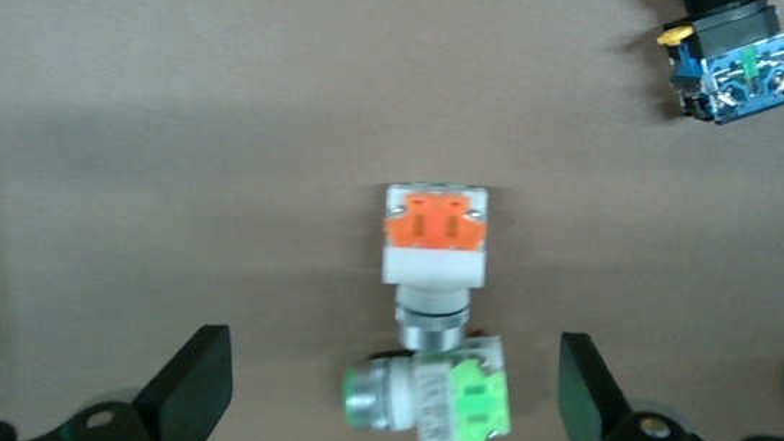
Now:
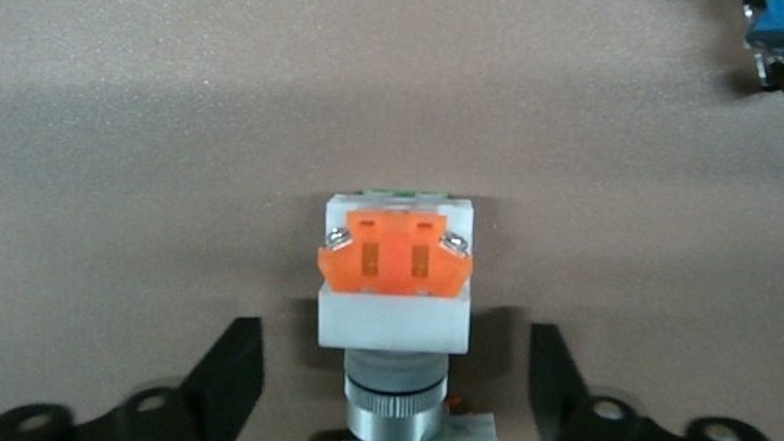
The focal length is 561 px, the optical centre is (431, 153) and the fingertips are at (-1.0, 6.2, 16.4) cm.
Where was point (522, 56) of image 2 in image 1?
[519, 91]
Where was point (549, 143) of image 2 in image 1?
[538, 150]
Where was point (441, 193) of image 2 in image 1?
[464, 184]
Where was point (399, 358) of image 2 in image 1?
[436, 292]
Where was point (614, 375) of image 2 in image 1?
[581, 314]
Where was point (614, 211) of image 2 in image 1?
[583, 197]
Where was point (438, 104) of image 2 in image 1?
[460, 123]
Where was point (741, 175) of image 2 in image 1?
[670, 172]
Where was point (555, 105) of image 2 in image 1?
[542, 124]
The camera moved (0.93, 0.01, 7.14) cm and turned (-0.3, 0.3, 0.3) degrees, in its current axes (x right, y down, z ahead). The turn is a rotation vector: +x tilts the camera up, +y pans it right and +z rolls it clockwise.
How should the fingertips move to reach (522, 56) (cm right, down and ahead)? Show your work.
In image 1: (519, 91)
Lens distortion: small
Without the rotation = (519, 91) rotated by (0.3, -0.3, -0.3) degrees = (516, 88)
Disparity in y = 88 − 56 = 32 px
Pixels from centre = 88 − 153 = -65 px
Depth = (focal length × move down − pixels from centre × move ahead) ÷ disparity = (561 × 0.01 − (-65) × 7.14) ÷ 32 = (5.61 − (-464.1)) ÷ 32 = 469.71 ÷ 32 = 14.7 cm
Right of the camera = (x − centre x) × depth ÷ focal length = (522 − 431) × 14.7 ÷ 561 = 2.4 cm
Down from the camera = (y − centre y) × depth ÷ focal length = (56 − 153) × 14.7 ÷ 561 = -2.5 cm
From the fingertips = (right, down, depth) − fingertips = (2.4, -2.5, 14.7) − (-1.0, 6.2, 16.4) = (3.4, -8.7, -1.7) cm
Between the fingers? no
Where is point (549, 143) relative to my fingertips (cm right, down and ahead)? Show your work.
In image 1: (538, 150)
Lens distortion: small
Without the rotation = (538, 150) rotated by (0.3, -0.3, -0.3) degrees = (535, 147)
Disparity in x = 535 − 549 = -14 px
Pixels from centre = 535 − 431 = 104 px
Depth = (focal length × move right − pixels from centre × move ahead) ÷ disparity = (561 × 0.93 − 104 × 7.14) ÷ (-14) = (521.73 − 742.56) ÷ (-14) = -220.83 ÷ (-14) = 15.8 cm
Right of the camera = (x − centre x) × depth ÷ focal length = (549 − 431) × 15.8 ÷ 561 = 3.3 cm
Down from the camera = (y − centre y) × depth ÷ focal length = (143 − 153) × 15.8 ÷ 561 = -0.3 cm
From the fingertips = (right, down, depth) − fingertips = (3.3, -0.3, 15.8) − (-1.0, 6.2, 16.4) = (4.3, -6.5, -0.6) cm
Between the fingers? no
